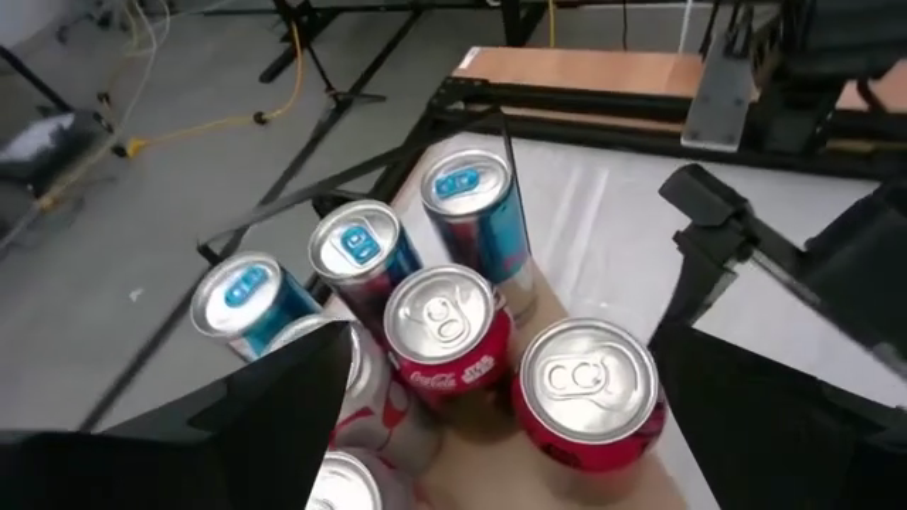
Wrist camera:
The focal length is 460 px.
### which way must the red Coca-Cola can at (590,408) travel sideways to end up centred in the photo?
left

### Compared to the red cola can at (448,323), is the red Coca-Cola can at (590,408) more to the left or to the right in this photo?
right

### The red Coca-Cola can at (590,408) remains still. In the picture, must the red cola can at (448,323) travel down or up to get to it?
down

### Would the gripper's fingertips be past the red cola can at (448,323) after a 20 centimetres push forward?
yes

